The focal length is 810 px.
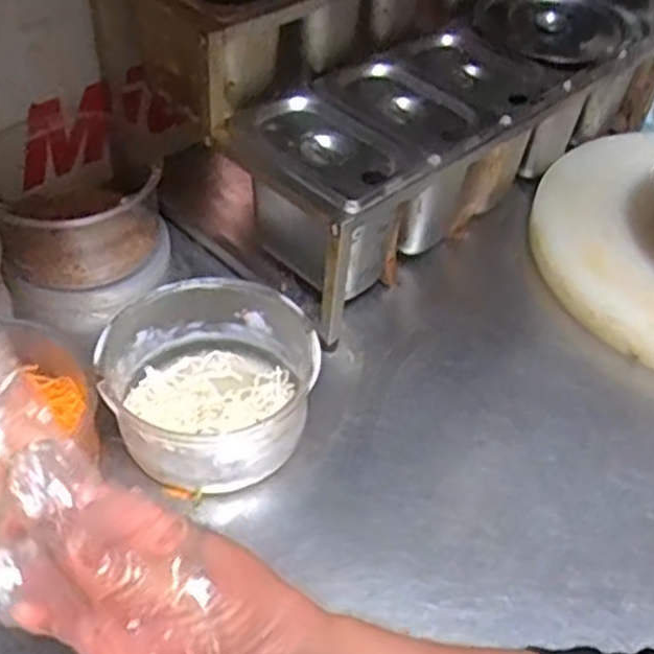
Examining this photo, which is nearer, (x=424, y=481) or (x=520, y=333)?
(x=424, y=481)

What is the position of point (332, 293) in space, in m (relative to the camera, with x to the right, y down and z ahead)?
(0.006, -0.032, 0.761)

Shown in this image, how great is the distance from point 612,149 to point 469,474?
0.48m

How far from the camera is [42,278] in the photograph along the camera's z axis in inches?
30.72

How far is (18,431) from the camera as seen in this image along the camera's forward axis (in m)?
0.33

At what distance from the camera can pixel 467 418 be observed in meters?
0.75

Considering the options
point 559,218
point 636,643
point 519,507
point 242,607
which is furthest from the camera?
point 559,218

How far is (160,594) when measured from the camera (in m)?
0.30

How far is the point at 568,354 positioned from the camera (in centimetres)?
83.2

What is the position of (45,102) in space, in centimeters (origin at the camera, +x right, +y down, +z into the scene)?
(-28.5, -22.7, 83.4)

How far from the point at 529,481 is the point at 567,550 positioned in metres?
0.07

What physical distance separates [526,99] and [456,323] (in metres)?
0.24

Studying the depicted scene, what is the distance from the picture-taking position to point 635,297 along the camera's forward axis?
827 millimetres

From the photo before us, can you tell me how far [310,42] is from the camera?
820 millimetres

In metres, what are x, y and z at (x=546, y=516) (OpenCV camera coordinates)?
(0.186, 0.161, 0.676)

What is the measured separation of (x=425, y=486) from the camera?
2.266ft

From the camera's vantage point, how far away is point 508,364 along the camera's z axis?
31.51 inches

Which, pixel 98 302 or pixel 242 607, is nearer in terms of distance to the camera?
pixel 242 607

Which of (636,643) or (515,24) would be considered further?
(515,24)

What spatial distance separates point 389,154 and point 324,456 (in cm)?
28.3

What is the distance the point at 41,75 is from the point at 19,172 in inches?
3.94

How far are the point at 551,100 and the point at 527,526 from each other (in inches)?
18.01

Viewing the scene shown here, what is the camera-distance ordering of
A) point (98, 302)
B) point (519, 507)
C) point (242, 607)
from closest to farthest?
point (242, 607) → point (519, 507) → point (98, 302)
